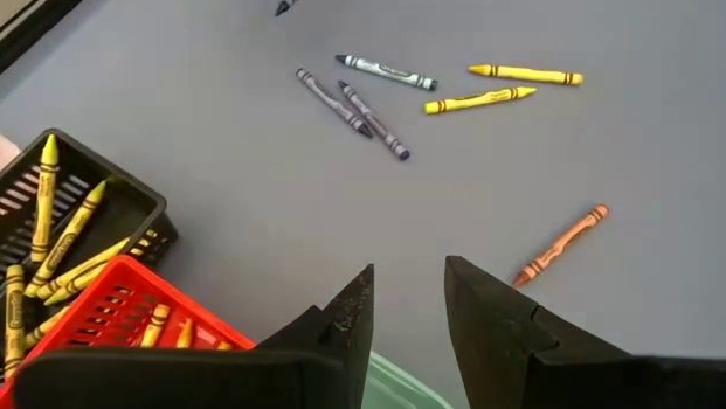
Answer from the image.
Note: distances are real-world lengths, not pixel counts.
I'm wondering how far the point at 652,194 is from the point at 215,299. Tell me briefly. 0.322 meters or so.
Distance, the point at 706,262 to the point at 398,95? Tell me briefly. I get 0.251 meters.
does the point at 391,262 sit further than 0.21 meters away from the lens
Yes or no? Yes
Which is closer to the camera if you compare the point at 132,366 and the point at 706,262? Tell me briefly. It looks like the point at 132,366 is nearer.
